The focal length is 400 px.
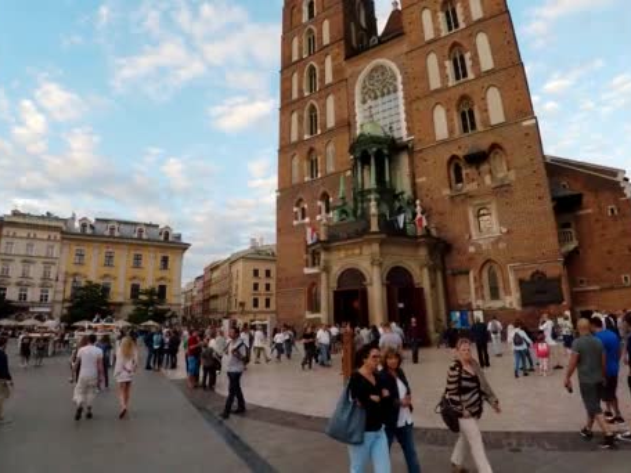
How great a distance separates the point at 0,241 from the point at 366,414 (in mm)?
60257

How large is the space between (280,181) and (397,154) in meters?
9.96

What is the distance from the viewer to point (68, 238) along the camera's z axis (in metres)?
51.7

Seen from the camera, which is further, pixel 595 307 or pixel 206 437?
pixel 595 307

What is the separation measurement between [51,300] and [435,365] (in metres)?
51.3

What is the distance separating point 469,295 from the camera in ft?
73.2

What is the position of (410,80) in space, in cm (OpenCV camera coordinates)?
(652, -1065, 2725)

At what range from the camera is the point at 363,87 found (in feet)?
98.7

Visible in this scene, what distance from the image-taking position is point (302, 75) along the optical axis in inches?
1315

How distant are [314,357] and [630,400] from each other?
11.1 meters

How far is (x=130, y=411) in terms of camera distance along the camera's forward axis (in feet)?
28.7

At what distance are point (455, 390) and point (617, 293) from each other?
72.0 feet

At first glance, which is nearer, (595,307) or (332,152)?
(595,307)

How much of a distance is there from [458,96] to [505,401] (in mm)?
21631

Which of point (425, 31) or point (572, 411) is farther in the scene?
point (425, 31)

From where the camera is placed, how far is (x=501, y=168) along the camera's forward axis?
22755mm

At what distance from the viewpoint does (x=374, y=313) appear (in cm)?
1997

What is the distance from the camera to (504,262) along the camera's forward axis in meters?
21.5

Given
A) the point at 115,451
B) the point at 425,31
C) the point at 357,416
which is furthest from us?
the point at 425,31

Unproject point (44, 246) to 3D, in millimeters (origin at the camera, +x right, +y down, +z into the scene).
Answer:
(-32916, 1250, 51103)

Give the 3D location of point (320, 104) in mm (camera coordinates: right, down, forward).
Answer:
(436, -10407, 31752)

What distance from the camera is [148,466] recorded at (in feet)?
17.0

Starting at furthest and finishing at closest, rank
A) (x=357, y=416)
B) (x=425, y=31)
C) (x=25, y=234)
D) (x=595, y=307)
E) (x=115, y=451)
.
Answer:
(x=25, y=234)
(x=425, y=31)
(x=595, y=307)
(x=115, y=451)
(x=357, y=416)
